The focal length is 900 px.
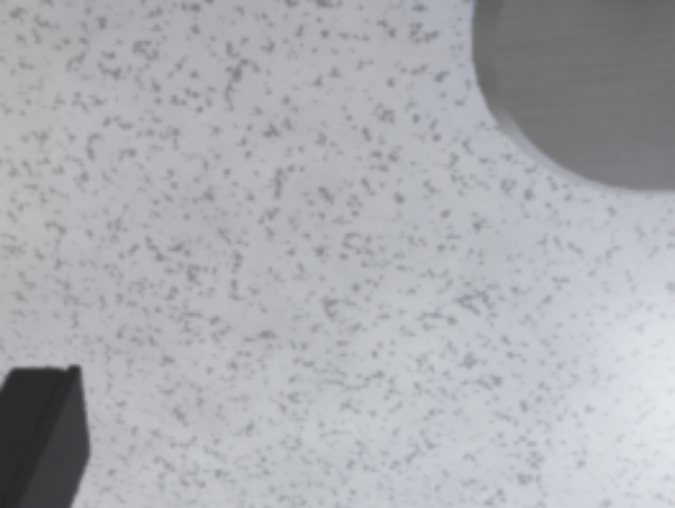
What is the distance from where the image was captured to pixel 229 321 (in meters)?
0.379

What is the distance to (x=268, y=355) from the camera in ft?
1.271

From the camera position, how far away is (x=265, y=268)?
35.8 centimetres

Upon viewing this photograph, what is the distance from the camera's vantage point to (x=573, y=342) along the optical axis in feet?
1.173

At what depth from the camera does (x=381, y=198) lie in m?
0.328

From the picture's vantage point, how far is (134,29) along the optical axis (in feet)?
0.982

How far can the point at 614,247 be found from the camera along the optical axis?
32.7 centimetres
